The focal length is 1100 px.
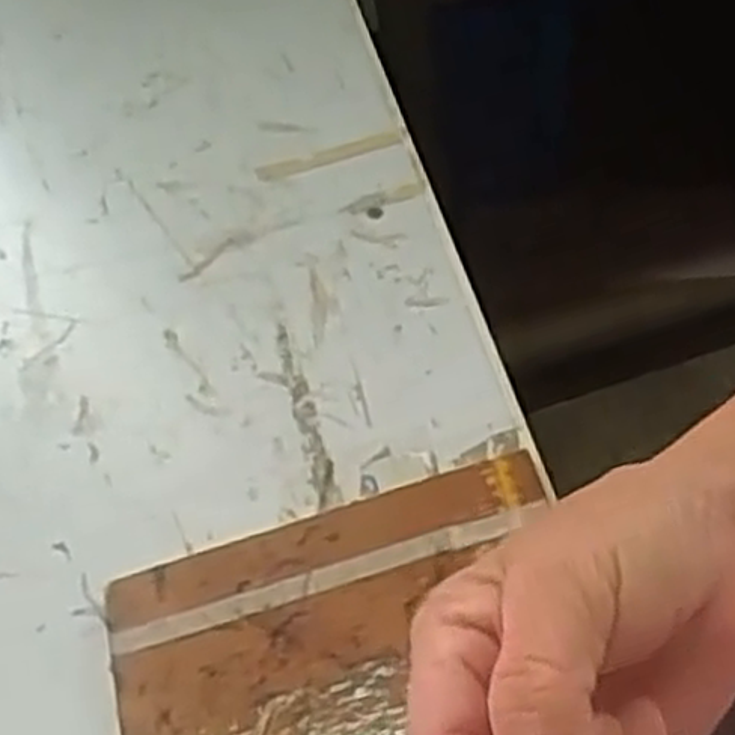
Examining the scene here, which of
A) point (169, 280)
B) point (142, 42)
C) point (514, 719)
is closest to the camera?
point (514, 719)

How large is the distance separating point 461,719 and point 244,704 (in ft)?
0.676

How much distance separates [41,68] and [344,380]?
0.276m

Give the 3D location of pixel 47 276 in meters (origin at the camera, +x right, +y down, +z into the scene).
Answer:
(-0.153, -0.046, 0.569)

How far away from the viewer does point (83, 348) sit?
0.545m

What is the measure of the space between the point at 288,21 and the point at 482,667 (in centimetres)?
46.6

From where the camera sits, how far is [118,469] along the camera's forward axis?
50.9cm

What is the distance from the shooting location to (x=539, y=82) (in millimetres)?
1049

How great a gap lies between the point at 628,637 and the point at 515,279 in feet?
3.231

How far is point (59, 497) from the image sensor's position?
50.8 centimetres

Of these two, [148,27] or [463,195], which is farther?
[463,195]

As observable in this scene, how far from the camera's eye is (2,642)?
0.479m

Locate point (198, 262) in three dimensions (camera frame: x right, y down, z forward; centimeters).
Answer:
(-8.2, -5.3, 56.4)

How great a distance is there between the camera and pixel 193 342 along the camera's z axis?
0.536 meters

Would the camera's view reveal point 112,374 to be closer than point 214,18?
Yes

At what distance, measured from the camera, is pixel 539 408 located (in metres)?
1.327

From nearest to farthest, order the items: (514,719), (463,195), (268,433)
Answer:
(514,719), (268,433), (463,195)

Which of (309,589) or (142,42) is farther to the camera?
(142,42)

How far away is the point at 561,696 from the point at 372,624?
22.1cm

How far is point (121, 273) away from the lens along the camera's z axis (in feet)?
1.852

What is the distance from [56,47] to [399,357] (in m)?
0.296

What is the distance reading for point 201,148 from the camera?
0.600 metres

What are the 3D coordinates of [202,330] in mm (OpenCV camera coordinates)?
(-76, -19, 539)
